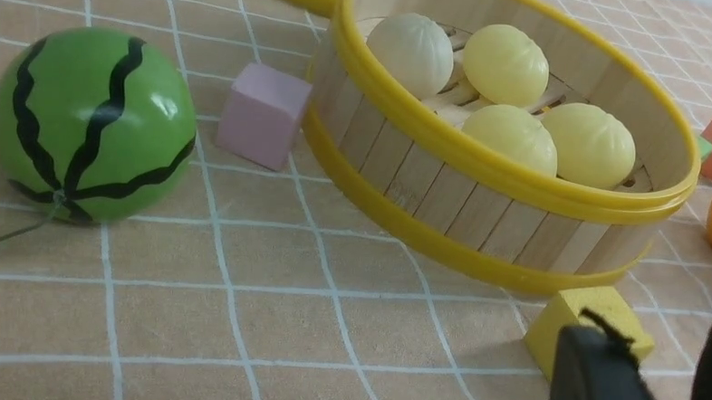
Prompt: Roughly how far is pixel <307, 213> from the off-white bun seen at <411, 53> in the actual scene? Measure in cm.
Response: 10.9cm

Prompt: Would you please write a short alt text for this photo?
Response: A bamboo steamer of toy-like buns sits among colorful objects on a brown surface with a white grid.

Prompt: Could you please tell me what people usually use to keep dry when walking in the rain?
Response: An umbrella or a raincoat

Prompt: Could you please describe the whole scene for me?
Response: A round bamboo steamer with yellow rims holds four pale buns on a brown surface marked with white grid lines. A green ball with dark watermelon-like stripes and a pink block are to its left, and a yellow block is in front of it near a dark gripper. Parts of other colorful objects are just visible at the right edge.

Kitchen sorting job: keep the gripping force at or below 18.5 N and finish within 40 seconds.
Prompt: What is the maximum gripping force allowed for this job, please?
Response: 18.5 N

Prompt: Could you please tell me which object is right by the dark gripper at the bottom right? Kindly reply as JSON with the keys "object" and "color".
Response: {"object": "block", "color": "yellow"}

